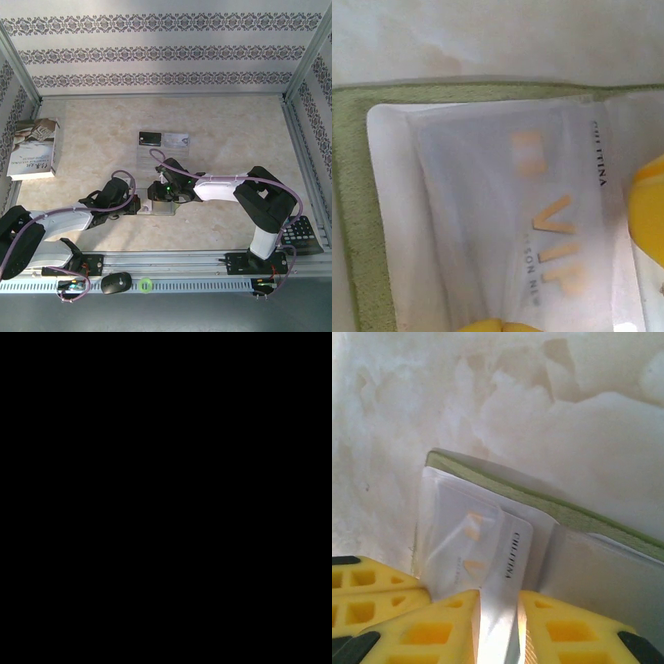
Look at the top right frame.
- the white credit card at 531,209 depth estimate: 10.4cm
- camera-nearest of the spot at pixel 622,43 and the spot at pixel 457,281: The spot at pixel 457,281
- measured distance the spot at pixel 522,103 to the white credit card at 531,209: 2.9cm
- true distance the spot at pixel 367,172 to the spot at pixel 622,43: 9.6cm
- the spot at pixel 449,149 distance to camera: 10.0cm
